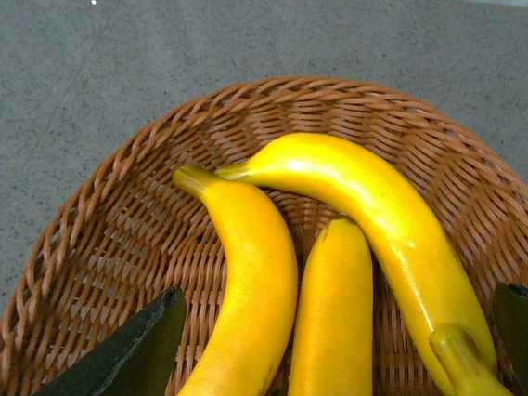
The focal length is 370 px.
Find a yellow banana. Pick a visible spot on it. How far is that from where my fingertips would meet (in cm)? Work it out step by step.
Where the fingertips would meet: pixel (326, 294), depth ≈ 10.0 cm
Yellow banana: pixel (330, 378), depth ≈ 16.5 cm
Ahead = object depth - fingertip depth = 16.5 - 10.0 = 6.5 cm
Right of the fingertips ≈ 0.7 cm
Down from the fingertips ≈ 5.3 cm
Distance = √(ahead² + right² + down²) = √(6.5² + 0.7² + 5.3²) = 8.4 cm
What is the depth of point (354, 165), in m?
0.212
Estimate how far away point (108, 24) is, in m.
0.351
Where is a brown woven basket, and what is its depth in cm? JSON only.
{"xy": [128, 238], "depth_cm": 20.9}
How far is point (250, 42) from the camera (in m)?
0.335
